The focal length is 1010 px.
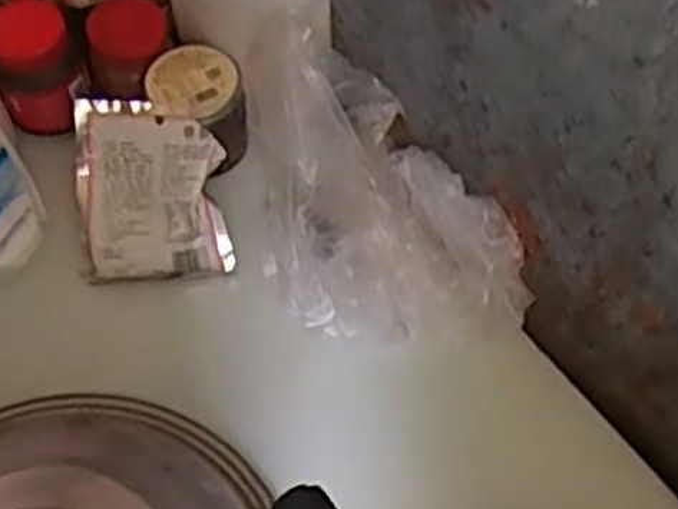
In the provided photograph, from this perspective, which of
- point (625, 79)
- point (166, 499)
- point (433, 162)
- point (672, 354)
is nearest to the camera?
point (625, 79)

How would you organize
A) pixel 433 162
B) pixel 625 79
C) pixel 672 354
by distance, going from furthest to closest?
pixel 433 162 → pixel 672 354 → pixel 625 79

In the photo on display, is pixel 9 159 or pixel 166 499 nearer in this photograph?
pixel 166 499

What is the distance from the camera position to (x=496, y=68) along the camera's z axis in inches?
28.05

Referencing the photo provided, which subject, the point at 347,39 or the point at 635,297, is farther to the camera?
the point at 347,39

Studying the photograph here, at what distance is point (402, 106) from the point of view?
86.0cm

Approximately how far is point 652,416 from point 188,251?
411 mm

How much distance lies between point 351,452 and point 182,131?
316 mm

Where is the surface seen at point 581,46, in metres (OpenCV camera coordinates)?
(0.147, -0.126, 0.613)

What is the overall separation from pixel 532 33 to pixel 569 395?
342 millimetres

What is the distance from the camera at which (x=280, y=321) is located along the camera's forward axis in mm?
890

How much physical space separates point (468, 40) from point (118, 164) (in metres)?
0.34

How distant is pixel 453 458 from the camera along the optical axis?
0.83m

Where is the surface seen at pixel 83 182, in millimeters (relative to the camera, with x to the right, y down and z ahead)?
(-224, -63, 886)

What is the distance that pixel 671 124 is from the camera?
58.0cm

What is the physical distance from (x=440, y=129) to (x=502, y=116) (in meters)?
0.10

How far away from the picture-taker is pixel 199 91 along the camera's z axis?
907 mm

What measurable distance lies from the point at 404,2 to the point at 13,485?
0.47 metres

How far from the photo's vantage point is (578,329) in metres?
0.78

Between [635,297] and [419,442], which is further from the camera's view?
[419,442]

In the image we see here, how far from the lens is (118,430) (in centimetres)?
80.0

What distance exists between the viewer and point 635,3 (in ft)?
1.81

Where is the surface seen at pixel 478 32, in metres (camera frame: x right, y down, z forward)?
(0.097, -0.154, 0.705)
